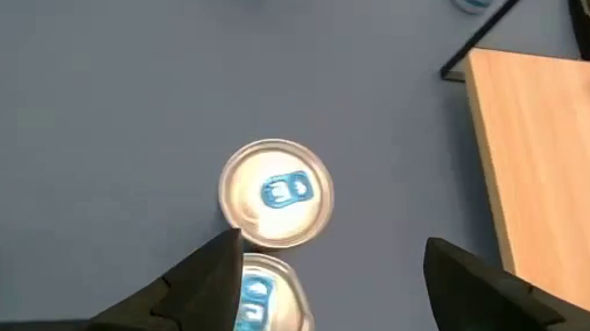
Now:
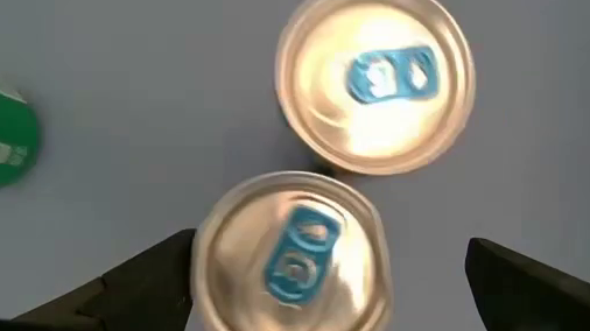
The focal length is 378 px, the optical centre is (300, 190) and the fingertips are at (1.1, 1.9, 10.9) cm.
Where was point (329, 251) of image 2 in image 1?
[268, 298]
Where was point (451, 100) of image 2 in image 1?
[321, 199]
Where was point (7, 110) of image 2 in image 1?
out of view
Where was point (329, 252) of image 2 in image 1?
[268, 299]
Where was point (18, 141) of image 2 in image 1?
out of view
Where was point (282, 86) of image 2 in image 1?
[223, 202]
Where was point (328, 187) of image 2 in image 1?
[260, 260]
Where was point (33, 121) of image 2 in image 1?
out of view
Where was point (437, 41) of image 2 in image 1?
[308, 168]
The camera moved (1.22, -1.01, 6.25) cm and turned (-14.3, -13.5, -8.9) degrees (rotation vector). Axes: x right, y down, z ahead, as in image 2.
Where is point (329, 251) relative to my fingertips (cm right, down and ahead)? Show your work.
Same point in image 1: (268, 298)
Lens distortion: small
Corrected for the turn = (268, 298) rotated by (14.3, 13.5, 8.9) degrees = (349, 202)
Parallax in y = 202 - 251 = -49 px
Pixels from centre = 202 - 190 = 12 px
Depth = (focal length · move down - pixels from centre · move ahead) / parallax = (378 · (-1.01) - 12 · 6.25) / (-49) = (-381.78 - 75) / (-49) = -456.78 / (-49) = 9.3 cm
Right of the camera = (x - centre x) · depth / focal length = (329 - 300) · 9.3 / 378 = 0.7 cm
Down from the camera = (y - centre y) · depth / focal length = (251 - 190) · 9.3 / 378 = 1.5 cm
From the fingertips = (right, down, depth) - fingertips = (0.7, 1.5, 9.3) - (1.1, 1.9, 10.9) = (-0.4, -0.4, -1.6) cm
Is that point where the fingertips would close? yes
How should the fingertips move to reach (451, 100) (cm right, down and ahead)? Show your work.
Same point in image 1: (321, 199)
Lens distortion: small
Corrected for the turn = (321, 199) rotated by (14.3, 13.5, 8.9) degrees = (421, 112)
Parallax in x = 421 - 451 = -30 px
Pixels from centre = 421 - 300 = 121 px
Depth = (focal length · move right - pixels from centre · move ahead) / parallax = (378 · 1.22 - 121 · 6.25) / (-30) = (461.16 - 756.25) / (-30) = -295.09 / (-30) = 9.8 cm
Right of the camera = (x - centre x) · depth / focal length = (451 - 300) · 9.8 / 378 = 3.9 cm
Down from the camera = (y - centre y) · depth / focal length = (100 - 190) · 9.8 / 378 = -2.3 cm
From the fingertips = (right, down, depth) - fingertips = (3.9, -2.3, 9.8) - (1.1, 1.9, 10.9) = (2.8, -4.2, -1.1) cm
Is that point where the fingertips would close? no
